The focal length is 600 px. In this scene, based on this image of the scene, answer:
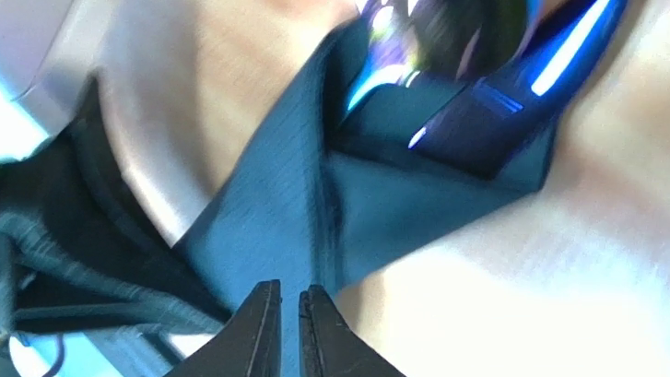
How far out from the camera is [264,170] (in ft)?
0.537

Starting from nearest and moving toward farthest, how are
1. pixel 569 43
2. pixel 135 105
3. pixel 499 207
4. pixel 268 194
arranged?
pixel 569 43
pixel 499 207
pixel 268 194
pixel 135 105

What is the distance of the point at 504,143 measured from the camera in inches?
4.69

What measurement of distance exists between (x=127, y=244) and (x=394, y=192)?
9.2 cm

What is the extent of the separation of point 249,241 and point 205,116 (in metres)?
0.044

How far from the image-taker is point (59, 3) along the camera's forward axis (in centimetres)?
10.0

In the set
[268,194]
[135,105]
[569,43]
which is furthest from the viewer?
[135,105]

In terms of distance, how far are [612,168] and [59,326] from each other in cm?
17.6

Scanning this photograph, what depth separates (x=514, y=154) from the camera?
0.119m

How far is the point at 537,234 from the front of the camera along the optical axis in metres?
0.129

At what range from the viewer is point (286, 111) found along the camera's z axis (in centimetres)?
15.0

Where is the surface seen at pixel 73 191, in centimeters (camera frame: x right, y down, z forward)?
(-7.1, 0.1, 15.6)

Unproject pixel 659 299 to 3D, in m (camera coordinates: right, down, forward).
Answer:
(0.063, 0.022, 0.118)

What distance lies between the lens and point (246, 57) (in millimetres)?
162

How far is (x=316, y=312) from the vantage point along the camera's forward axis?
0.118 meters

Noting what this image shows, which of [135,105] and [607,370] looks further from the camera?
[135,105]

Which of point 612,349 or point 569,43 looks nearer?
point 569,43

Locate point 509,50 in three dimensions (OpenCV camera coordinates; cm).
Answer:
(2.9, -2.3, 10.4)

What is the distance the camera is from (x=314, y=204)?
0.156 meters

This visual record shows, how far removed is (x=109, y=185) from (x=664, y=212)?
0.142 metres

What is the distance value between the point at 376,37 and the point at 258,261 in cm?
9.2

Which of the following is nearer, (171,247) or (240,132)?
(240,132)
